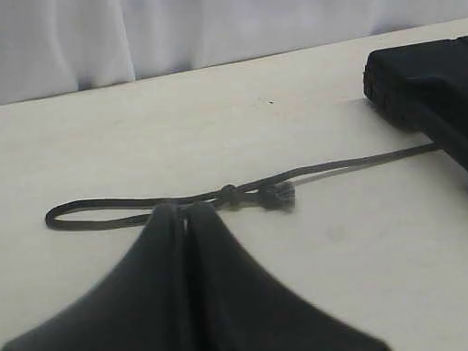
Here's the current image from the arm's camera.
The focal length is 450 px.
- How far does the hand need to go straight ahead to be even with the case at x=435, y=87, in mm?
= 323
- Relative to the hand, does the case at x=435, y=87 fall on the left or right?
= right
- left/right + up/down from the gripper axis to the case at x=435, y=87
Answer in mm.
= right by 238 and down by 38
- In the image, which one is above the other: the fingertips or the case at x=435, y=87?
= the case at x=435, y=87
